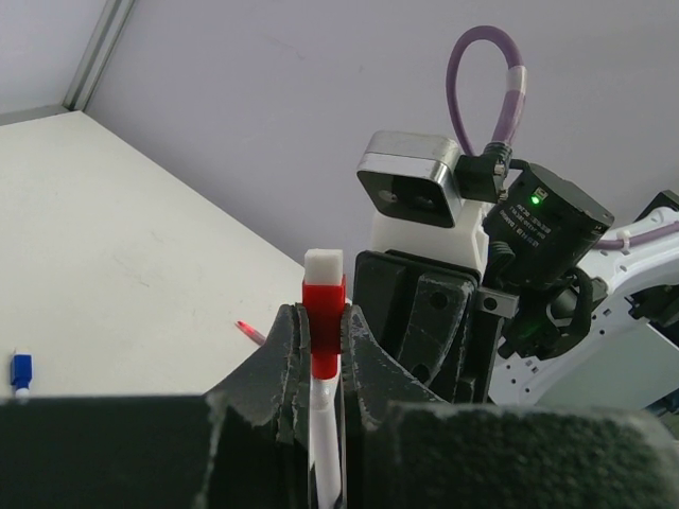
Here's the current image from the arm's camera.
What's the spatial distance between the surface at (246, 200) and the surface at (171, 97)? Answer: 8.7 in.
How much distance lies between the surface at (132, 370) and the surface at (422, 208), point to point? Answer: 14.5 in.
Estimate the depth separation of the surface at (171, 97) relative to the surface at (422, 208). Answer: 23.3 in.
